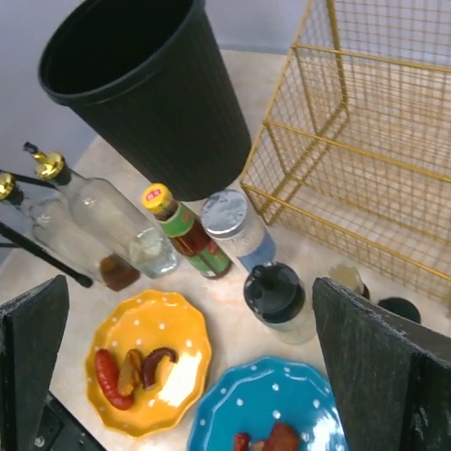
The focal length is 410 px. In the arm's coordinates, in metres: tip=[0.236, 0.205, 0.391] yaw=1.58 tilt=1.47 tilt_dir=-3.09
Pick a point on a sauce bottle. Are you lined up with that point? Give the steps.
Sauce bottle: at (195, 246)
Where the gripper would land if lowered straight down: (333, 426)
Error right in the image: about -0.119 m
Error up in the image: about 0.200 m
Image right, in the arm's axes = (cos(yaw), sin(yaw)) = (cos(1.58), sin(1.58)) = (-0.009, 1.000)
Image up, in the arm's axes = (-sin(yaw), cos(yaw)) = (-1.000, -0.009)
Move = error right * image right + error up * image up = -0.119 * (-0.009, 1.000) + 0.200 * (-1.000, -0.009) = (-0.199, -0.121) m
New position = tip + move = (0.236, 0.205) + (-0.199, -0.121) = (0.037, 0.084) m
Distance to move = sqrt((-0.199)^2 + (-0.121)^2) = 0.233 m
Lined up (within 0.02 m)? 0.233 >= 0.02, so no
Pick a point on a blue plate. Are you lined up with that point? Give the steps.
Blue plate: at (271, 390)
Where the gripper would land if lowered straight down: (333, 426)
Error right in the image: about -0.063 m
Error up in the image: about 0.043 m
Image right, in the arm's axes = (cos(yaw), sin(yaw)) = (cos(1.58), sin(1.58)) = (-0.009, 1.000)
Image up, in the arm's axes = (-sin(yaw), cos(yaw)) = (-1.000, -0.009)
Move = error right * image right + error up * image up = -0.063 * (-0.009, 1.000) + 0.043 * (-1.000, -0.009) = (-0.042, -0.063) m
New position = tip + move = (0.236, 0.205) + (-0.042, -0.063) = (0.194, 0.142) m
Distance to move = sqrt((-0.042)^2 + (-0.063)^2) = 0.076 m
Lined up (within 0.02 m)? 0.076 >= 0.02, so no
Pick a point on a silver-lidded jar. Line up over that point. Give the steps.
Silver-lidded jar: at (234, 225)
Where the gripper would land if lowered straight down: (333, 426)
Error right in the image: about -0.051 m
Error up in the image: about 0.179 m
Image right, in the arm's axes = (cos(yaw), sin(yaw)) = (cos(1.58), sin(1.58)) = (-0.009, 1.000)
Image up, in the arm's axes = (-sin(yaw), cos(yaw)) = (-1.000, -0.009)
Move = error right * image right + error up * image up = -0.051 * (-0.009, 1.000) + 0.179 * (-1.000, -0.009) = (-0.179, -0.053) m
New position = tip + move = (0.236, 0.205) + (-0.179, -0.053) = (0.057, 0.152) m
Distance to move = sqrt((-0.179)^2 + (-0.053)^2) = 0.187 m
Lined up already (within 0.02 m)? 0.187 >= 0.02, so no
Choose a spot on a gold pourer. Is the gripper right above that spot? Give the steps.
Gold pourer: at (49, 160)
Where the gripper would land if lowered straight down: (333, 426)
Error right in the image: about -0.216 m
Error up in the image: about 0.235 m
Image right, in the arm's axes = (cos(yaw), sin(yaw)) = (cos(1.58), sin(1.58)) = (-0.009, 1.000)
Image up, in the arm's axes = (-sin(yaw), cos(yaw)) = (-1.000, -0.009)
Move = error right * image right + error up * image up = -0.216 * (-0.009, 1.000) + 0.235 * (-1.000, -0.009) = (-0.233, -0.218) m
New position = tip + move = (0.236, 0.205) + (-0.233, -0.218) = (0.003, -0.013) m
Distance to move = sqrt((-0.233)^2 + (-0.218)^2) = 0.319 m
Lined up (within 0.02 m)? 0.319 >= 0.02, so no
